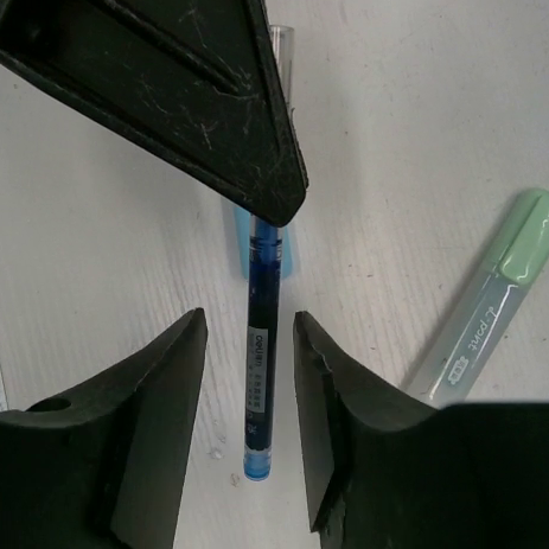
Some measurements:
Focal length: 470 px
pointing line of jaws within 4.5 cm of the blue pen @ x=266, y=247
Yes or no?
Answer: yes
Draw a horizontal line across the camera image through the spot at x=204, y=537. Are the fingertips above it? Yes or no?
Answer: yes
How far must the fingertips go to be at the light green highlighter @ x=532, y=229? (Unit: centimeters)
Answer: about 13.8 cm
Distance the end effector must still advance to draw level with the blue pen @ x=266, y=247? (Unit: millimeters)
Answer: about 10 mm
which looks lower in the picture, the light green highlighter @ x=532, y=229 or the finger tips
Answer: the finger tips
